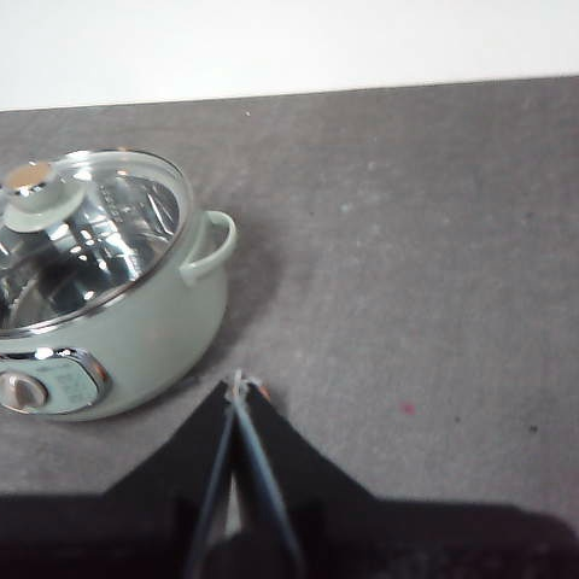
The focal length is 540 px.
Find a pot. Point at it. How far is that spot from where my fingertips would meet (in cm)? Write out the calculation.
Where the fingertips would meet: at (245, 418), depth ≈ 12.3 cm
Pot: at (105, 320), depth ≈ 39.2 cm
Forward = object depth - fingertip depth = 39.2 - 12.3 = 26.9 cm
Right of the fingertips ≈ -9.9 cm
Down from the fingertips ≈ -0.6 cm
Straight-line distance = √(forward² + right² + down²) = √(26.9² + (-9.9)² + (-0.6)²) = 28.7 cm
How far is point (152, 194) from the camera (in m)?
0.502
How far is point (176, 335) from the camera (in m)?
0.444
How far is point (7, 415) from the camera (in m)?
0.516
